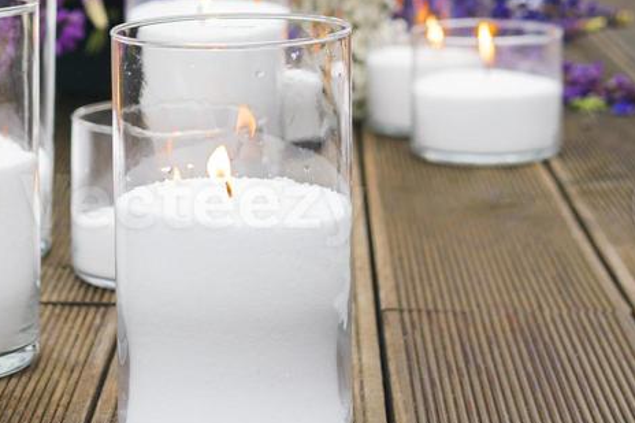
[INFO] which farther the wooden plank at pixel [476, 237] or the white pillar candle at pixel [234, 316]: the wooden plank
